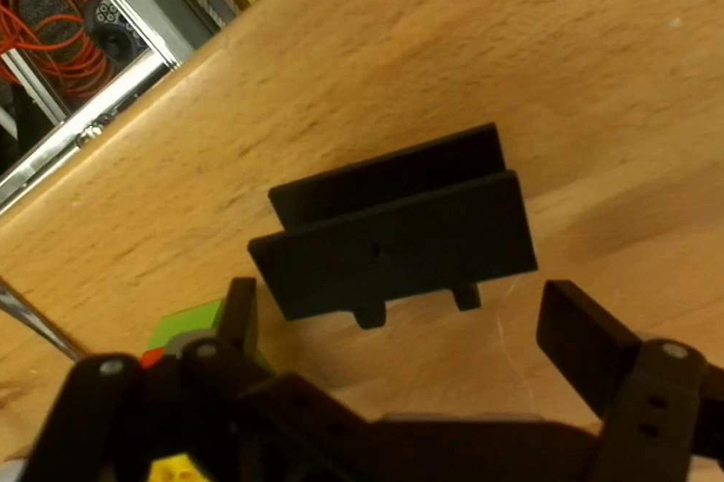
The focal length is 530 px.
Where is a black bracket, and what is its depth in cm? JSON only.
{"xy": [405, 226], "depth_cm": 15.0}
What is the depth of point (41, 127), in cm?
120.7
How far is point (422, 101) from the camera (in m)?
0.159
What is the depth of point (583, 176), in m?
0.165
